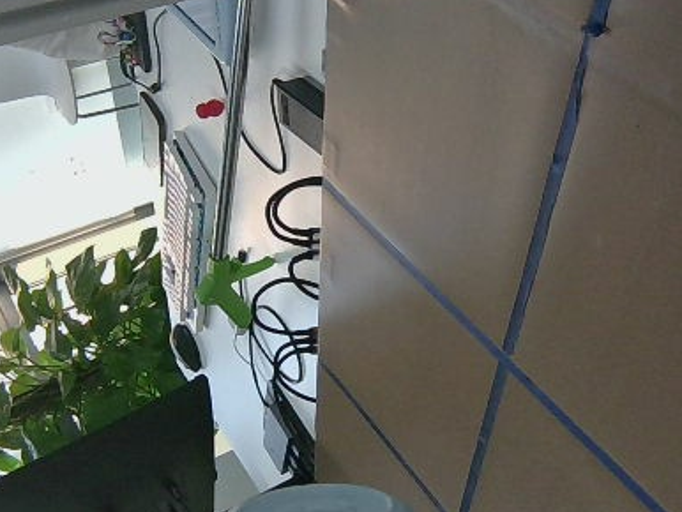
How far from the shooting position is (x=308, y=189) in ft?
2.771

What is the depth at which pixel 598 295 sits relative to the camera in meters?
0.473

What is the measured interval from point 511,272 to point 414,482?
337 millimetres

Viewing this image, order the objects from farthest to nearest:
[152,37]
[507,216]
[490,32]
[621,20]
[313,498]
[152,37]
[507,216]
[490,32]
[621,20]
[313,498]

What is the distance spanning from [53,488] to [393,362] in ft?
1.697

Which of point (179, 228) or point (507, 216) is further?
point (179, 228)

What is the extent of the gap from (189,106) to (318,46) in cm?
40.6

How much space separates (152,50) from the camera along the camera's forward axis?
46.27 inches

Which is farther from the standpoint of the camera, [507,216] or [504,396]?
[504,396]

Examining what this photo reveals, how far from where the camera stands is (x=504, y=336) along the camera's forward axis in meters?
0.568

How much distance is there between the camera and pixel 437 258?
1.985 feet

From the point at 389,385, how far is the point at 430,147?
0.280 meters

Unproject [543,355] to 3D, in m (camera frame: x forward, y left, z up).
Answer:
(0.537, -0.133, -0.066)

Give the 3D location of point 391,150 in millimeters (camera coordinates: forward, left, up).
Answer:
(604, -37, 78)

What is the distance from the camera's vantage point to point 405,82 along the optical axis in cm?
55.6

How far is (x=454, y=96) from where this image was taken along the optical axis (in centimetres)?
51.6

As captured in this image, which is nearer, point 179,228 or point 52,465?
point 52,465

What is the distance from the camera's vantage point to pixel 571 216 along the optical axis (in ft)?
1.533

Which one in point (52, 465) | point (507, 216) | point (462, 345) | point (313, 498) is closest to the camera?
point (313, 498)

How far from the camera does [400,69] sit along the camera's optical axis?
0.557 m

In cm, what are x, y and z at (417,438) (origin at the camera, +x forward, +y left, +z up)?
(74.8, -7.0, -16.8)

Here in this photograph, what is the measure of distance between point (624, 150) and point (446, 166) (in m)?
0.154

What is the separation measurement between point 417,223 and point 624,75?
9.19 inches
